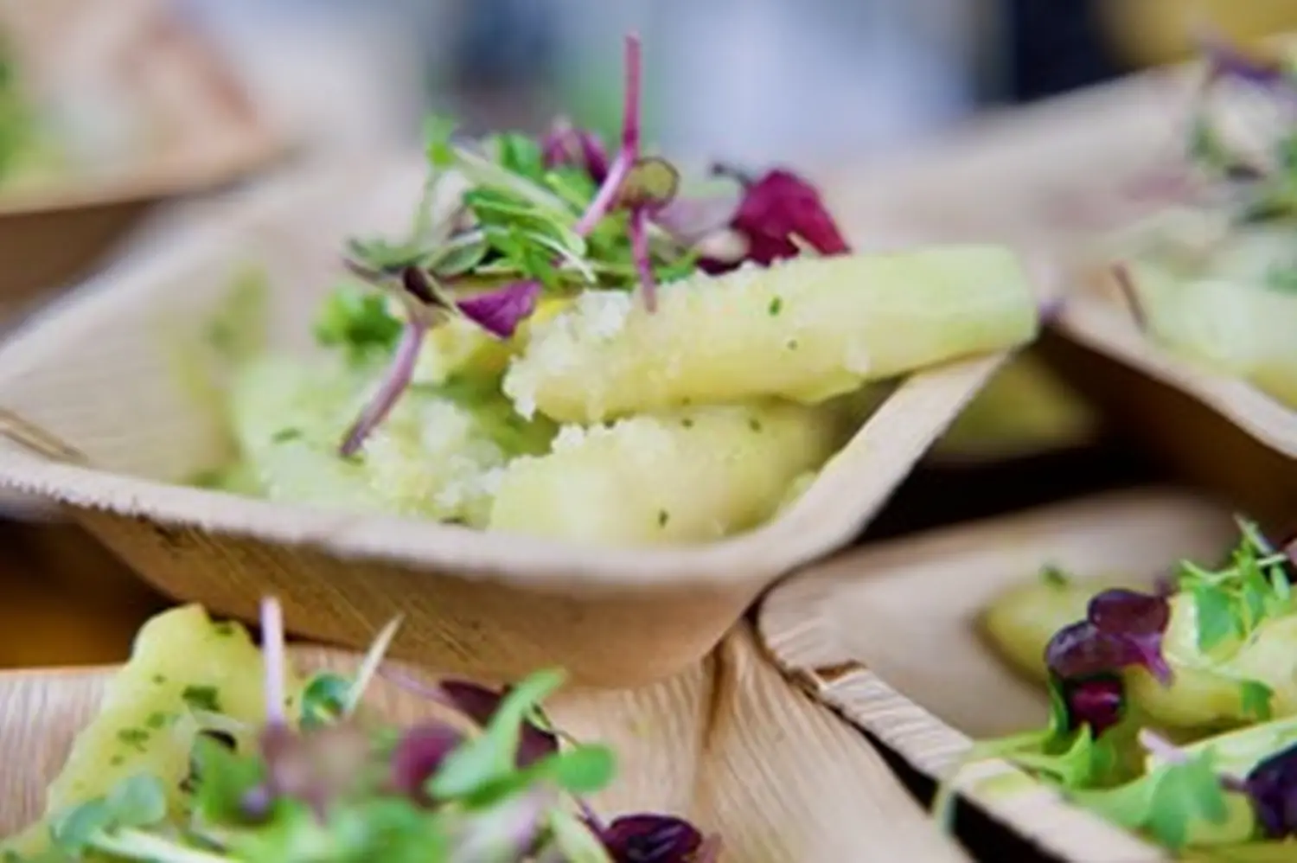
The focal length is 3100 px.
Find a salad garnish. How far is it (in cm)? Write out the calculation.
Position in the image: (555, 238)
Edges: (326, 308), (808, 183)
Size in pixels = √((808 − 326)² + (308 − 183)²) = 498 px
Physical size ≈ 5.9 cm
Depth = focal length × physical size ÷ size in pixels = 3100 × 5.9 ÷ 498 = 36.7 cm
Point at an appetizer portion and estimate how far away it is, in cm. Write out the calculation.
Position in the image: (603, 342)
Edges: (233, 394), (1031, 290)
Size in pixels = √((1031 − 233)² + (394 − 290)²) = 805 px
Physical size ≈ 9.2 cm
Depth = focal length × physical size ÷ size in pixels = 3100 × 9.2 ÷ 805 = 35.4 cm
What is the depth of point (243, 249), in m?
0.432
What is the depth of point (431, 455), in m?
0.349
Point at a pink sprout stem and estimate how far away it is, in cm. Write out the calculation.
Position in the image: (625, 145)
Edges: (589, 231), (638, 36)
Size in pixels = √((638 − 589)² + (231 − 36)²) = 201 px
Physical size ≈ 2.4 cm
Depth = focal length × physical size ÷ size in pixels = 3100 × 2.4 ÷ 201 = 37.0 cm
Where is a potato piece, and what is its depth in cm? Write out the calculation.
Position in the image: (773, 332)
Edges: (505, 375), (1030, 293)
Size in pixels = √((1030 − 505)² + (375 − 293)²) = 531 px
Physical size ≈ 5.9 cm
Depth = focal length × physical size ÷ size in pixels = 3100 × 5.9 ÷ 531 = 34.4 cm
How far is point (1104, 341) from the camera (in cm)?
39.6
